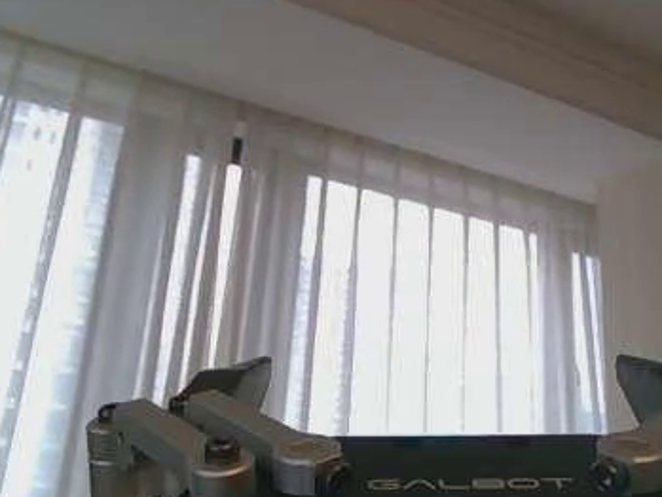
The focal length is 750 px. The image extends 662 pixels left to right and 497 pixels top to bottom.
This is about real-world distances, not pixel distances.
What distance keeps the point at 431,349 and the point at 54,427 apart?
140.9cm

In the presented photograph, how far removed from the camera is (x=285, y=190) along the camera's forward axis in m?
2.91

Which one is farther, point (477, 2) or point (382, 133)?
point (382, 133)

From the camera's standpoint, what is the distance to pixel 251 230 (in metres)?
2.80

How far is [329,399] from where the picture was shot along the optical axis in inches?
110.05

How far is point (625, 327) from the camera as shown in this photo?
2.69 metres

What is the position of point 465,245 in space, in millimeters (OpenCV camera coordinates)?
(593, -15, 3234)

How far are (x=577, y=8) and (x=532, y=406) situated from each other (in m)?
1.72

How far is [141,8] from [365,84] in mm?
721

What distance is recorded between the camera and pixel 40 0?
217.8 centimetres

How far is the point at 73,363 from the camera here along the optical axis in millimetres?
2410

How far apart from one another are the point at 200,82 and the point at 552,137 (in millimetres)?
1257

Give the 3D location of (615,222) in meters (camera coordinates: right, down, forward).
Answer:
(1.110, -0.099, 2.815)

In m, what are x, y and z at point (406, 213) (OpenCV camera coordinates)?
(0.326, -0.151, 3.133)

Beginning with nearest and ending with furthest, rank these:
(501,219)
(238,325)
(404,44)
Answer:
(404,44)
(238,325)
(501,219)

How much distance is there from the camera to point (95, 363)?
244.4 cm

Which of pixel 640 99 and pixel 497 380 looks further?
pixel 497 380

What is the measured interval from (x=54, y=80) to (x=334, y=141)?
1067 millimetres

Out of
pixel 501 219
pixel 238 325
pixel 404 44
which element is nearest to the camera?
pixel 404 44

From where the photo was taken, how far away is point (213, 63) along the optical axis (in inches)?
95.67

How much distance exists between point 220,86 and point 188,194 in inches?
15.92

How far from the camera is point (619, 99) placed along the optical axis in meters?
2.47
